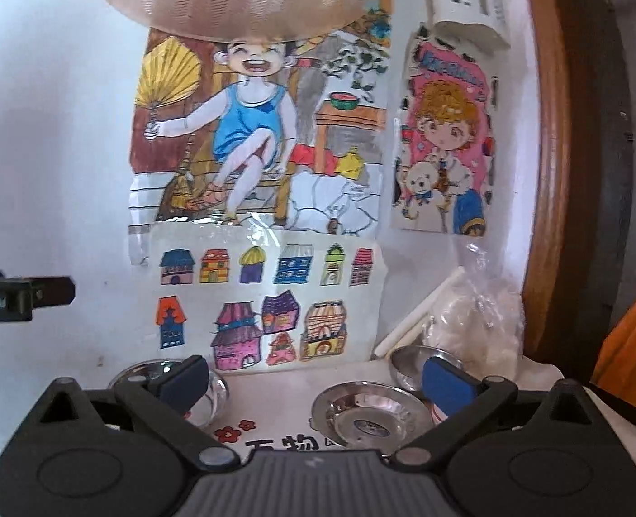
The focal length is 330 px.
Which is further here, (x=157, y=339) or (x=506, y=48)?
(x=506, y=48)

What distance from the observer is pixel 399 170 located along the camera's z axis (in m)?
0.537

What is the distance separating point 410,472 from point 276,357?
1.602ft

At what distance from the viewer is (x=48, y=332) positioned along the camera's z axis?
1.208 ft

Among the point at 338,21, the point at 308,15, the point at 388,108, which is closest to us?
the point at 308,15

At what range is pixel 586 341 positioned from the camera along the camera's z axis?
2.120 feet

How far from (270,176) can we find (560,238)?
57.9cm

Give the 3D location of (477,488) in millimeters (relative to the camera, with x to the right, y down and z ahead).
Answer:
(27, 38, 41)

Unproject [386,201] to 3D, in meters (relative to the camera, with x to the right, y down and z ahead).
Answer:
(0.111, -0.093, 0.538)

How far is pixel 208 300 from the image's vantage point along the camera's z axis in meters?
0.459

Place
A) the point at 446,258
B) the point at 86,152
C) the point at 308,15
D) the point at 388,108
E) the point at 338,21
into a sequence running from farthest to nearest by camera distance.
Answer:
the point at 446,258, the point at 388,108, the point at 338,21, the point at 308,15, the point at 86,152

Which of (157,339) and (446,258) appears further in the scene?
(446,258)

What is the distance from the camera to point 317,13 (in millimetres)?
395

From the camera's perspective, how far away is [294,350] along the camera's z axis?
0.525 metres

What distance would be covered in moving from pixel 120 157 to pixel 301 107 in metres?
0.262

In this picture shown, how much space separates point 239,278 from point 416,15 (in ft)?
1.864

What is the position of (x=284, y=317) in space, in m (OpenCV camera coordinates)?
(-0.052, 0.090, 0.509)

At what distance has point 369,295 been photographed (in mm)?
563

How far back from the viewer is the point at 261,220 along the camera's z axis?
46.6 cm

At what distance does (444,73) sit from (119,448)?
0.681m

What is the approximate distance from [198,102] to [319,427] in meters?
0.453

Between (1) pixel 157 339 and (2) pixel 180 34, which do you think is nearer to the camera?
(2) pixel 180 34

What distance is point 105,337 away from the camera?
1.335ft
